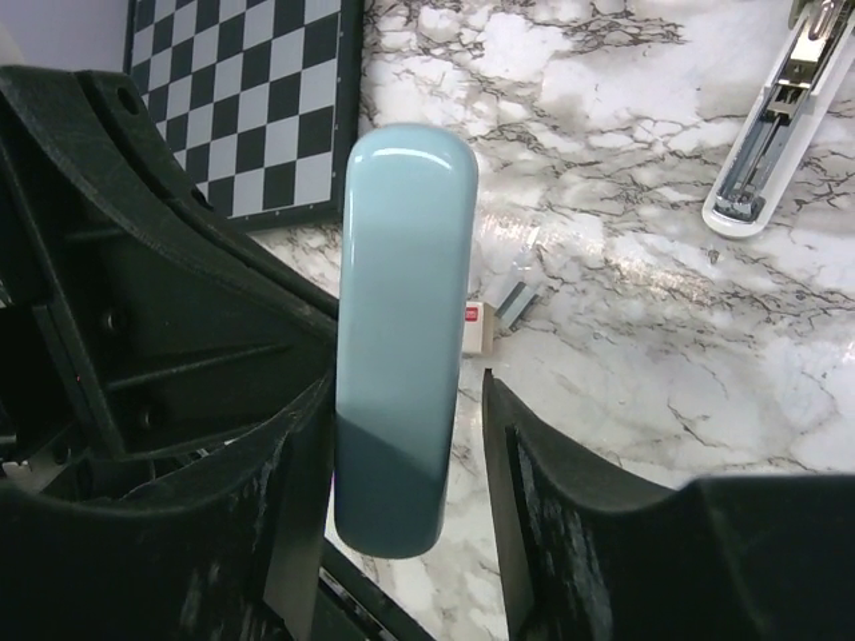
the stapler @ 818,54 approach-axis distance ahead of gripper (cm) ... 14.4
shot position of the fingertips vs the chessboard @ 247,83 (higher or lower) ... lower
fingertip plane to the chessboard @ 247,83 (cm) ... 35.2
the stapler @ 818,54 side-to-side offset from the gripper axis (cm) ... right by 16.9
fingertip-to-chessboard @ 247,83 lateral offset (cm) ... left by 14.4
